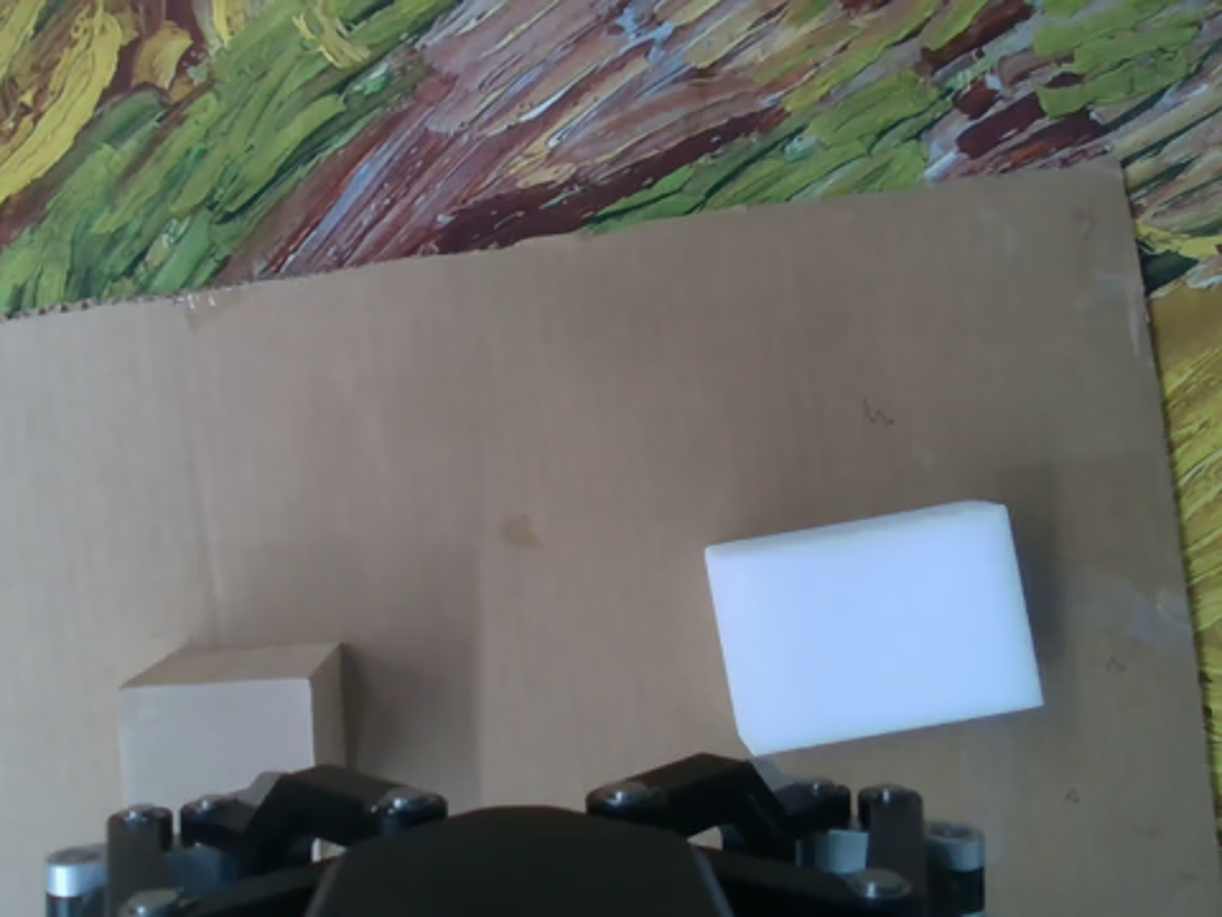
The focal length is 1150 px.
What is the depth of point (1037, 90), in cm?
42.8
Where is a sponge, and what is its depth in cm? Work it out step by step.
Location: (871, 610)
Endpoints: (724, 652), (1023, 600)
Size in the image = √((1023 - 724)² + (652 - 600)²) = 303 px
Real size ≈ 10.0 cm
Depth = focal length · real size / size in the image = 1150 · 10.0 / 303 = 38.0 cm
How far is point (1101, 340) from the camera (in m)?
0.42
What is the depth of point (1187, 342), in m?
0.43
